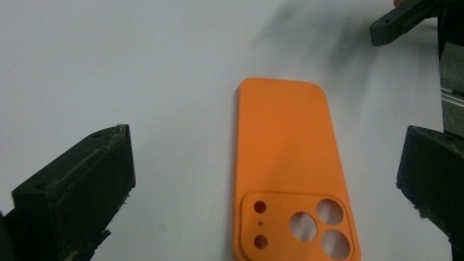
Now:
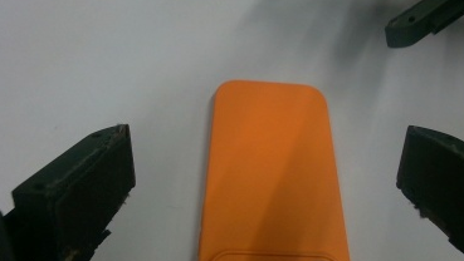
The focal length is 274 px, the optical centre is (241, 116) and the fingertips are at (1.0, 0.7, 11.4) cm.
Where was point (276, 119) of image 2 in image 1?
[287, 106]
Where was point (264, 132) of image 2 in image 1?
[279, 115]
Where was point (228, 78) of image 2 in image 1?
[248, 75]
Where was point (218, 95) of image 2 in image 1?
[241, 89]
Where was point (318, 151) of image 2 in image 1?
[322, 130]
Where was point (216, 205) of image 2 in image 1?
[246, 166]
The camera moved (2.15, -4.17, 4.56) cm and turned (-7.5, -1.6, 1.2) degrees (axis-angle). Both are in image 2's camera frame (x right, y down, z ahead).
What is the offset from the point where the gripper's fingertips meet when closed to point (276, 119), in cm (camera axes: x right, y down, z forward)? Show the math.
In image 1: (287, 106)
Lens distortion: small
Without the rotation = (287, 106) rotated by (7.5, 1.6, -1.2) degrees = (295, 68)
Parallax in y = 68 - 119 = -51 px
Pixels from centre = 68 - 116 = -48 px
Depth = (focal length * move down - pixels from centre * move ahead) / parallax = (274 * (-4.17) - (-48) * 4.56) / (-51) = (-1142.58 - (-218.88)) / (-51) = -923.7 / (-51) = 18.1 cm
Right of the camera = (x - centre x) * depth / focal length = (276 - 241) * 18.1 / 274 = 2.3 cm
Down from the camera = (y - centre y) * depth / focal length = (119 - 116) * 18.1 / 274 = 0.2 cm
From the fingertips = (right, down, depth) - fingertips = (2.3, 0.2, 18.1) - (1.0, 0.7, 11.4) = (1.3, -0.5, 6.7) cm
Between the fingers? no
